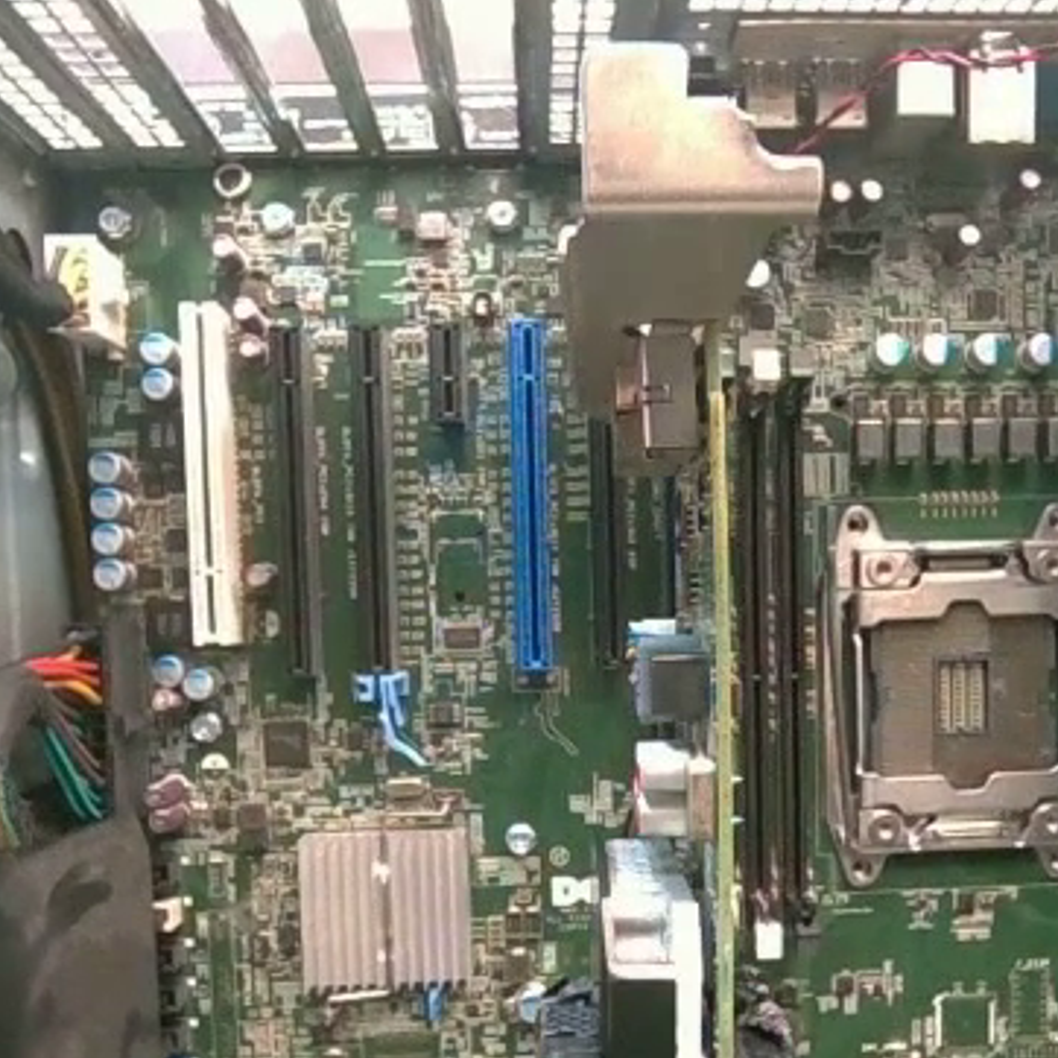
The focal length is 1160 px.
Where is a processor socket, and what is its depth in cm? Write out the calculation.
Location: (960, 647)
Edge pixels: (958, 543), (963, 850)
Size in pixels = √((963 − 958)² + (850 − 543)²) = 307 px
True size ≈ 8.3 cm
Distance from the camera = focal length × true size / size in pixels = 1160 × 8.3 / 307 = 31.4 cm
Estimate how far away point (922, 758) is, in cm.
31.3
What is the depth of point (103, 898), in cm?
25.5
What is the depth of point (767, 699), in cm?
30.9
